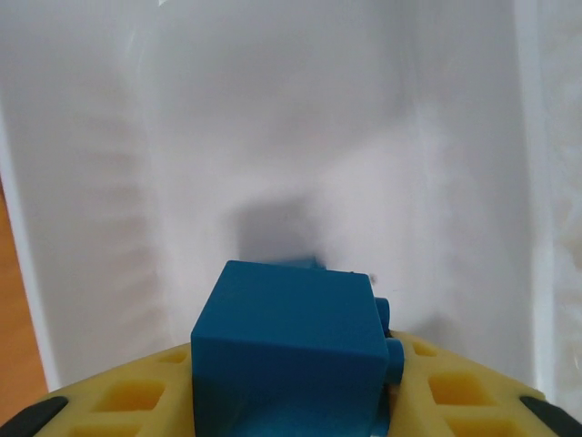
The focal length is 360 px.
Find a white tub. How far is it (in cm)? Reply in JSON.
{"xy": [183, 137], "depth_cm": 17.2}
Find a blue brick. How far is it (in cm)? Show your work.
Location: (292, 355)
Endpoints: (192, 349), (387, 349)
Size in the image = 387 - 192 = 195 px
Actual size ≈ 3.8 cm
Distance = focal length * actual size / size in the image = 360 * 3.8 / 195 = 7.0 cm
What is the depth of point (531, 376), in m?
0.161
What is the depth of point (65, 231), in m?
0.135
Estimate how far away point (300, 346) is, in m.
0.067
